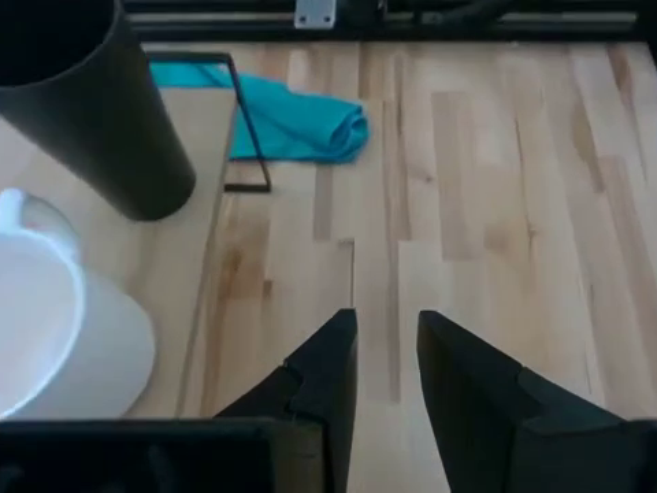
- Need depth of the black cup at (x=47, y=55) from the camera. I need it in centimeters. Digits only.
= 23
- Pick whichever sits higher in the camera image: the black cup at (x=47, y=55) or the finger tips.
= the black cup at (x=47, y=55)
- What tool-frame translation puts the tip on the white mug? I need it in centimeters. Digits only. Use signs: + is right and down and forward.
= (-17, 6, 9)
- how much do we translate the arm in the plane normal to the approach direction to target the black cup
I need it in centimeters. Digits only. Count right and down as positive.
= (-17, -7)
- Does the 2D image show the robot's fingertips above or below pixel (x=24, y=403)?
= above
